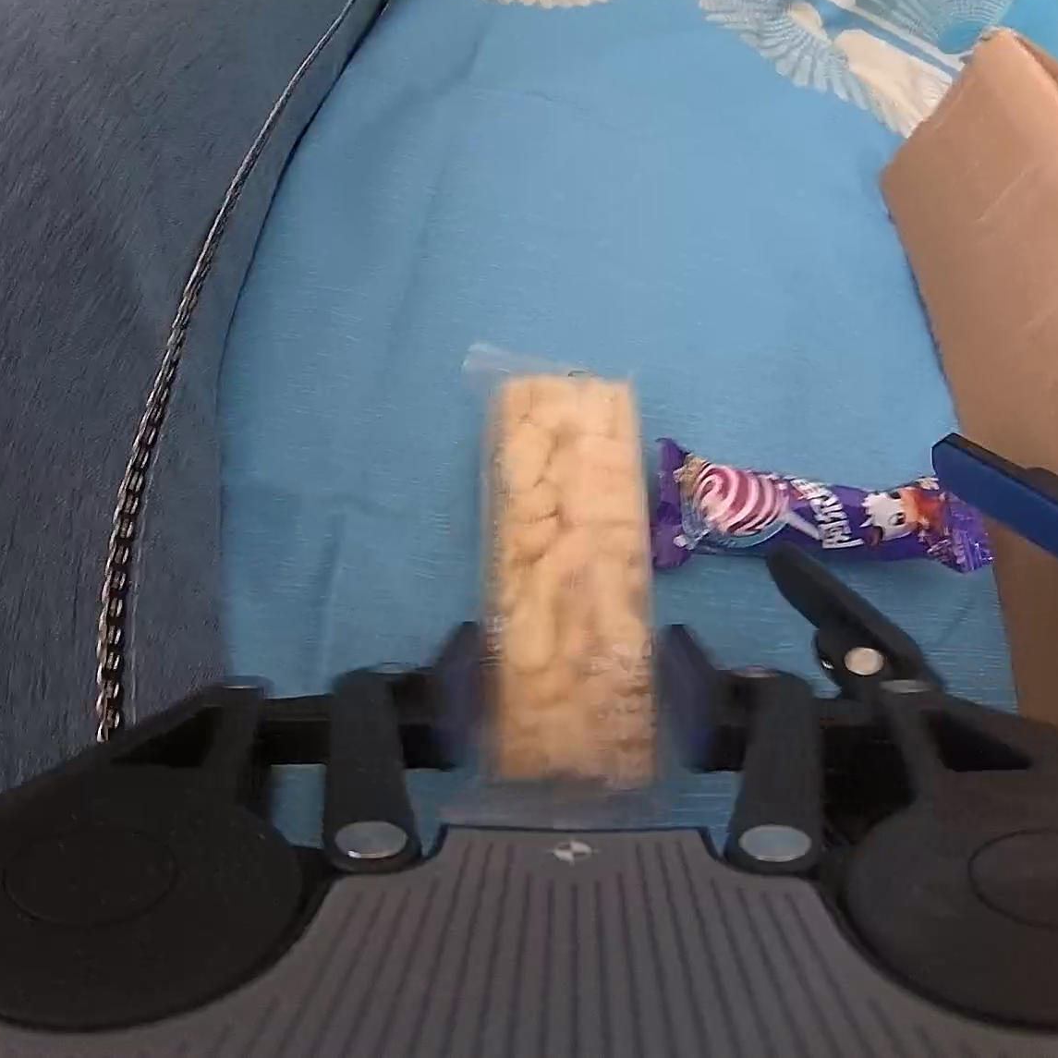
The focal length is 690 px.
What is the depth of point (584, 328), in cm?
24.0
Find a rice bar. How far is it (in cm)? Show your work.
Position in the image: (568, 588)
Endpoints: (484, 582), (652, 579)
Apparent span = sqrt((652 - 484)^2 + (582 - 579)^2) = 168 px
True span ≈ 3.5 cm
Distance from the camera = focal length * true span / apparent span = 690 * 3.5 / 168 = 14.4 cm
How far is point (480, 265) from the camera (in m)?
0.24
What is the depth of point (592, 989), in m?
0.04
